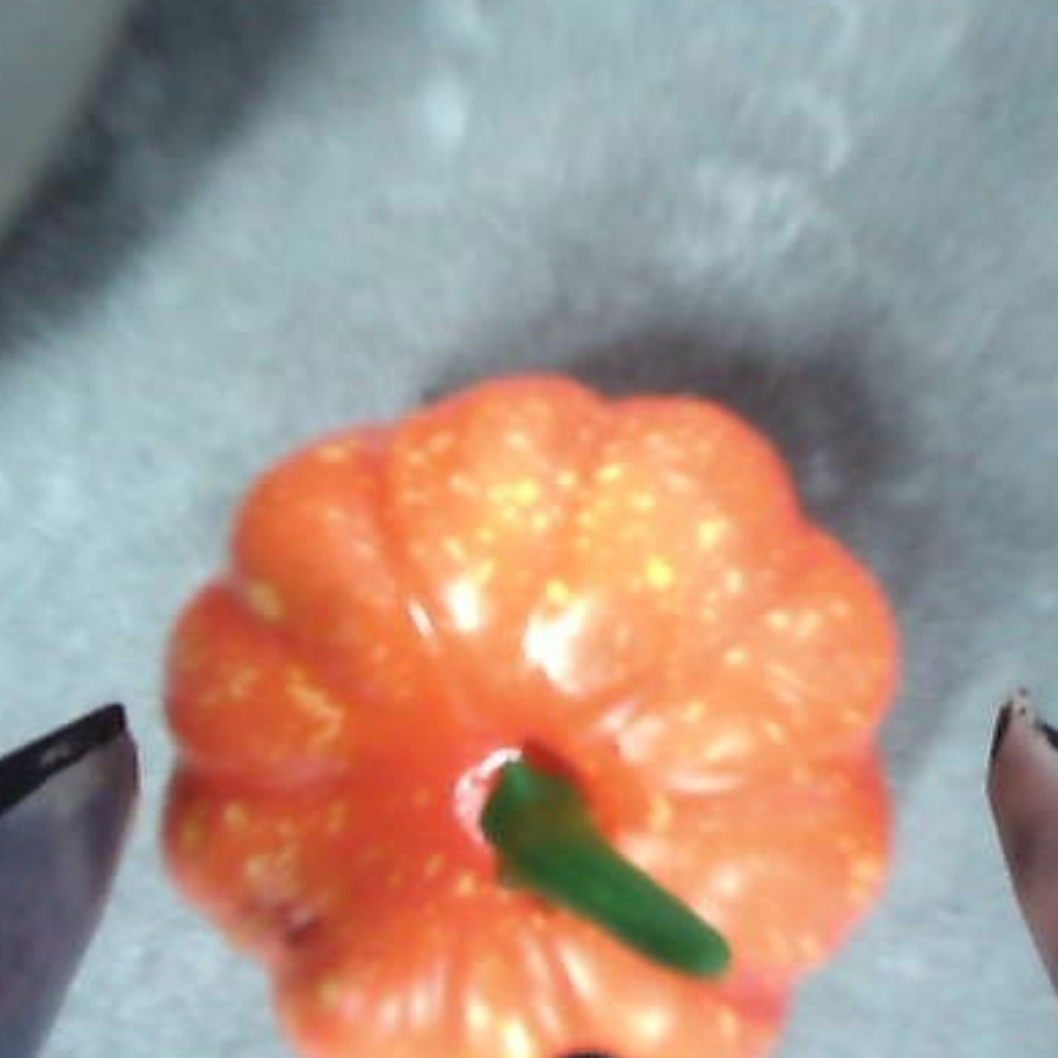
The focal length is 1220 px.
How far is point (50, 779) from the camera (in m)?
0.109
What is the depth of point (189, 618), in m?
0.129
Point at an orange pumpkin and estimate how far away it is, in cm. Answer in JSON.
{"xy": [531, 675], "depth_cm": 11.6}
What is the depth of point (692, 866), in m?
0.115
